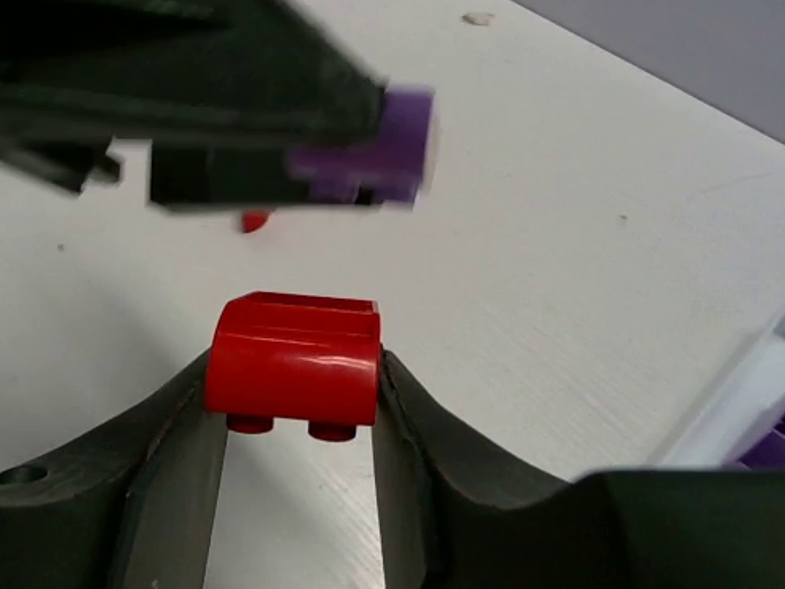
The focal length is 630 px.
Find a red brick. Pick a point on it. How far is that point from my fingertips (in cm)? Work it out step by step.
Where the fingertips would meet: pixel (299, 364), depth ≈ 14.9 cm
Red brick: pixel (294, 355), depth ≈ 11.4 cm
Ahead = object depth - fingertip depth = 11.4 - 14.9 = -3.5 cm
Right of the fingertips ≈ 0.1 cm
Down from the fingertips ≈ -0.6 cm
Straight-line distance = √(ahead² + right² + down²) = √((-3.5)² + 0.1² + (-0.6)²) = 3.6 cm
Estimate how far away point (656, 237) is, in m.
0.449
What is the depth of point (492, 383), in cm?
38.3
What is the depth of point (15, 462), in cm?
35.4
